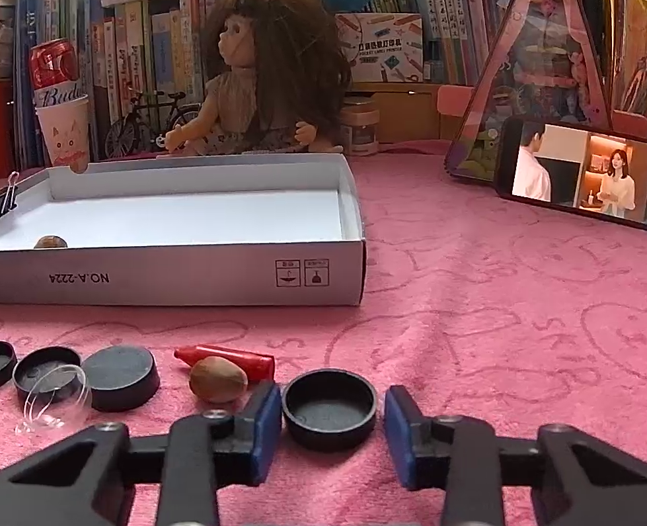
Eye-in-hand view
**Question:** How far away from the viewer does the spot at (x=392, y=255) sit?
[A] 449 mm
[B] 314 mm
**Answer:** B

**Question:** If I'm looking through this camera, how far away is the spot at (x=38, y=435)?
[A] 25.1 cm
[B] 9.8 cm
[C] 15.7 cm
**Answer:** C

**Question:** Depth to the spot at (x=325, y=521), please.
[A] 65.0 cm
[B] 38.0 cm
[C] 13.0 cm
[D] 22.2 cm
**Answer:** C

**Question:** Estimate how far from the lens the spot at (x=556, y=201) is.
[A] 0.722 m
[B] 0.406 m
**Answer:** B

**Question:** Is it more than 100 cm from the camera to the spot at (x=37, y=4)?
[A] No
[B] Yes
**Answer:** A

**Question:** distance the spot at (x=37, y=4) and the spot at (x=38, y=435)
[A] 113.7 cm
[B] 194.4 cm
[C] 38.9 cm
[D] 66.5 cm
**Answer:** D

